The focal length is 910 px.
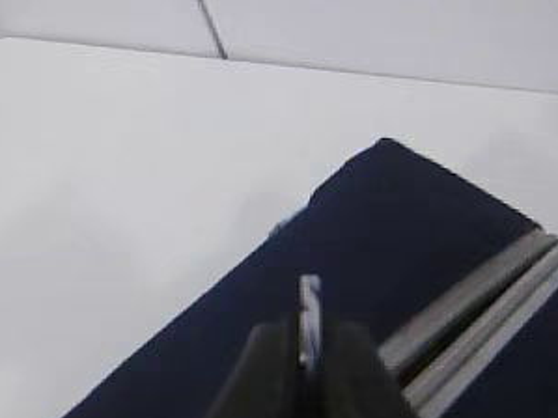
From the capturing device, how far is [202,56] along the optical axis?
0.698 m

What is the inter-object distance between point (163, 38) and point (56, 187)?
0.147 m

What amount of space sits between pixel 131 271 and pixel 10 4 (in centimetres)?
31.7

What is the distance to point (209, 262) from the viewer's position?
54.9 centimetres

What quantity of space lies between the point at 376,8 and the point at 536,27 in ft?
0.339

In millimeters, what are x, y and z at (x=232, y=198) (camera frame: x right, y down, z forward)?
(-29, -7, 578)

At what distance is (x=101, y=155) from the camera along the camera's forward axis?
0.649 m

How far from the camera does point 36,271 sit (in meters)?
0.590

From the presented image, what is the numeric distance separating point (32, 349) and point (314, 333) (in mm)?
463

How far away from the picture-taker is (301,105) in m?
0.619

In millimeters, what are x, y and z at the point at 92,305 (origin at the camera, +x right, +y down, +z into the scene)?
(-112, 57, 555)

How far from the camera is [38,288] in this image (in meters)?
0.579

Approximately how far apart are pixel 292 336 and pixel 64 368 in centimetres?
44.2

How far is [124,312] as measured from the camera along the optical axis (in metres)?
0.543

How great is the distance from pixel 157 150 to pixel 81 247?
88 millimetres

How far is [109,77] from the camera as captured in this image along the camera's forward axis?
0.710 metres

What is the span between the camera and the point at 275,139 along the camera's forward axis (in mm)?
604

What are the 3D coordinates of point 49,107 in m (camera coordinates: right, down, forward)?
(-0.175, -0.078, 0.707)
